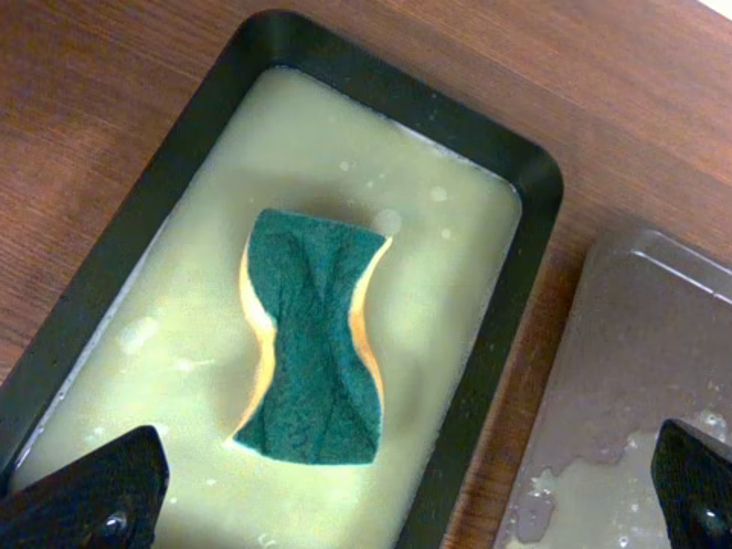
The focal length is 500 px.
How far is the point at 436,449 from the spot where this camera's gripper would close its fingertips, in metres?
0.170

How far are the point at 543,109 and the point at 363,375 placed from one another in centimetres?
22.1

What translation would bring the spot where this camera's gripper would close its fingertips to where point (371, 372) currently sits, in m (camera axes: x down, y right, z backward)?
(0.011, -0.005, -0.133)

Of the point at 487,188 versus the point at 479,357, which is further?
the point at 487,188

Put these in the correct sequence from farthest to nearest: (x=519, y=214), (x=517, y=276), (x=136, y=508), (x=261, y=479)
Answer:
(x=519, y=214) → (x=517, y=276) → (x=261, y=479) → (x=136, y=508)

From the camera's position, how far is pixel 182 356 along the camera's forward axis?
247 mm

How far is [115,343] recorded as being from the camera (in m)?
0.243

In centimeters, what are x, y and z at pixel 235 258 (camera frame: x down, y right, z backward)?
(-0.8, -6.6, -26.2)

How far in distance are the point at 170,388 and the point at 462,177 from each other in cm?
19.5

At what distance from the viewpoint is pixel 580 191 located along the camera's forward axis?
31.4cm

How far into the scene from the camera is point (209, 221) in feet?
0.866

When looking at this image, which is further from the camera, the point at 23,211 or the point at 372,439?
the point at 23,211

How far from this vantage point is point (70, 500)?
0.073 meters

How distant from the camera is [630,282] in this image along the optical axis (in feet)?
0.995

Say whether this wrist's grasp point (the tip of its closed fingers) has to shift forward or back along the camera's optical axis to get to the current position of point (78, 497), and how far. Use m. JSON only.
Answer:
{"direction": "back", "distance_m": 0.020}

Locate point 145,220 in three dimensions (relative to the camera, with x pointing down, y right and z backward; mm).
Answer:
(-25, -103, -243)

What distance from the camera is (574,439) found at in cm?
27.4

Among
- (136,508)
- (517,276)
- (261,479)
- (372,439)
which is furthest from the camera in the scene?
(517,276)

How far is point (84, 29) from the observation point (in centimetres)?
28.2

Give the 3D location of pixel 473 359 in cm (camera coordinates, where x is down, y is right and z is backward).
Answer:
(4.6, 5.9, -26.6)

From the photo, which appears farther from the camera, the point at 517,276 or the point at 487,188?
the point at 487,188

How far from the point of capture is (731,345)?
30.6 centimetres

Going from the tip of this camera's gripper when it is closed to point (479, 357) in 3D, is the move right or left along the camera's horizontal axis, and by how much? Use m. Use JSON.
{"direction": "right", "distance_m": 0.053}

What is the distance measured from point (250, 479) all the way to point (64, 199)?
0.544 ft

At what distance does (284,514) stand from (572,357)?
7.09 inches

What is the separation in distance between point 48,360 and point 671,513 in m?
0.230

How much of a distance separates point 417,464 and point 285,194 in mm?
159
